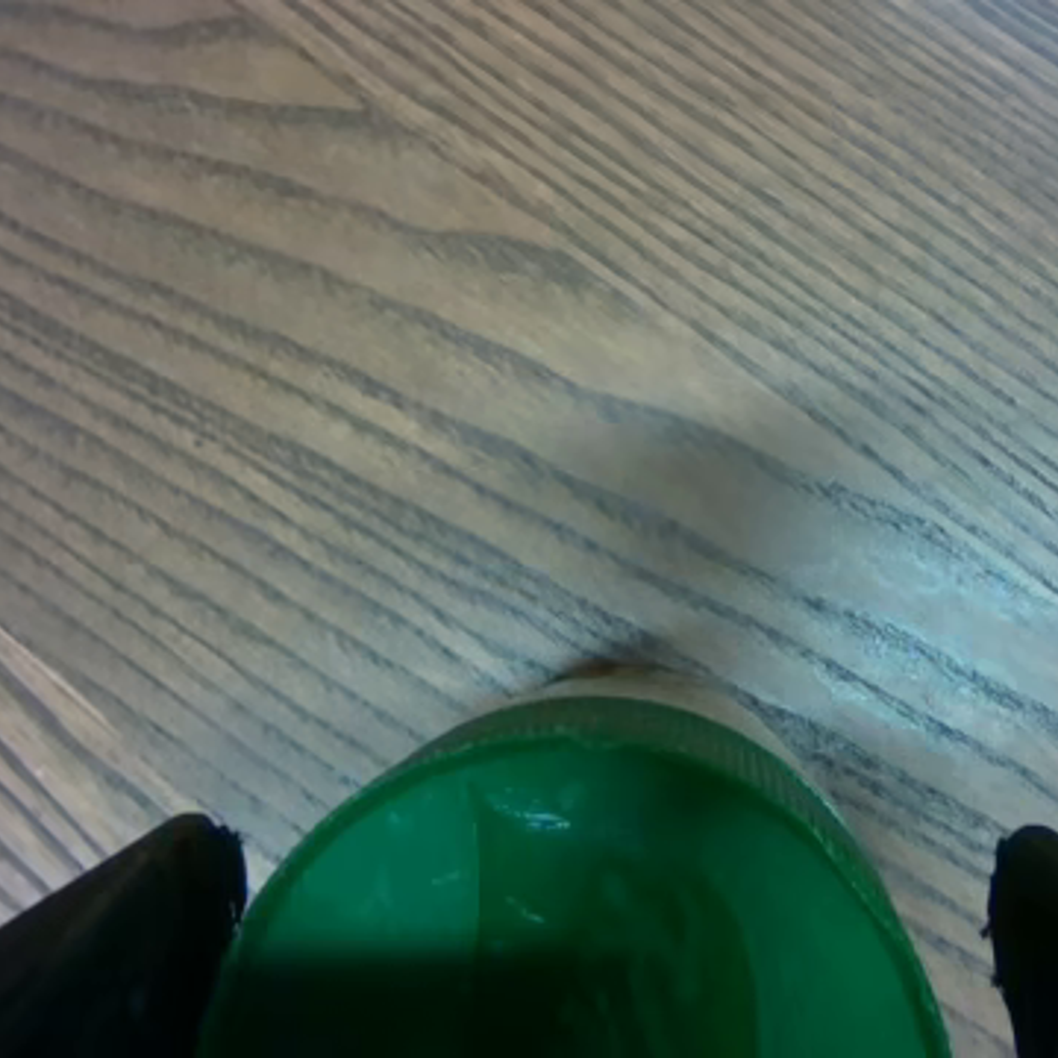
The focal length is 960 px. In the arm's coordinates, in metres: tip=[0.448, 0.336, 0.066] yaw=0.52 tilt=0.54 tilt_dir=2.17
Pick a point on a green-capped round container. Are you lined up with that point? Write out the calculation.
Green-capped round container: at (589, 891)
Where the gripper would land: (633, 874)
Gap right in the picture ≈ -0.002 m
Gap up in the picture ≈ 0.002 m
Picture right, in the arm's axes = (cos(yaw), sin(yaw)) = (cos(0.52), sin(0.52)) = (0.868, 0.497)
Picture up, in the arm's axes = (-sin(yaw), cos(yaw)) = (-0.497, 0.868)
Move = gap right * picture right + gap up * picture up = -0.002 * (0.868, 0.497) + 0.002 * (-0.497, 0.868) = (-0.003, 0.001) m
New position = tip + move = (0.448, 0.336) + (-0.003, 0.001) = (0.445, 0.337) m
Distance to move = sqrt((-0.003)^2 + 0.001^2) = 0.003 m
Lined up (within 0.02 m)? 0.003 < 0.02, so yes
